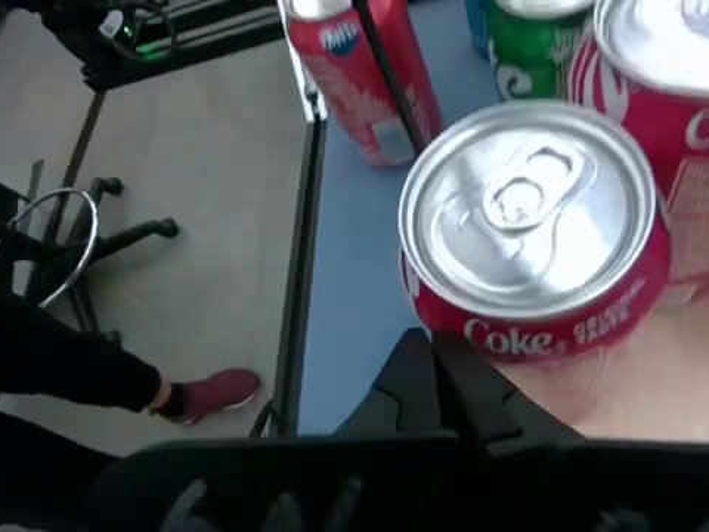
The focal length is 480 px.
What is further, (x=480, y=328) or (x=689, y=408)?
(x=689, y=408)

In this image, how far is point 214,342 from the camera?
51.49 inches

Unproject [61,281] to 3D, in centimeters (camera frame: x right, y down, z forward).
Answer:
(-87.1, 4.6, 148.3)

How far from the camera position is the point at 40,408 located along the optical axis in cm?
144.1

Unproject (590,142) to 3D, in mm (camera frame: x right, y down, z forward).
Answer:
(53, -28, 103)

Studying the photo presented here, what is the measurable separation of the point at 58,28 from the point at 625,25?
1.652ft

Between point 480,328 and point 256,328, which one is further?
point 256,328

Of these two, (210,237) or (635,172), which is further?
(210,237)

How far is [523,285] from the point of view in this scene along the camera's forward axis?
9.5 centimetres

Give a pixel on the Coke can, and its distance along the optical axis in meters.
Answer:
(532,235), 0.097 meters

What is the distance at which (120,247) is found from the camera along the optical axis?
1518 millimetres

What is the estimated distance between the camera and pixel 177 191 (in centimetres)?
163.3

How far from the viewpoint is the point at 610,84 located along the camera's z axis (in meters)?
0.113

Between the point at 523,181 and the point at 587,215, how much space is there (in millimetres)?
15

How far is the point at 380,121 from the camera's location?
28.4 cm

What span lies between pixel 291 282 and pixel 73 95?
233.0 centimetres

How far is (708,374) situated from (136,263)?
5.264ft

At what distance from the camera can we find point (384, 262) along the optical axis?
0.981 feet
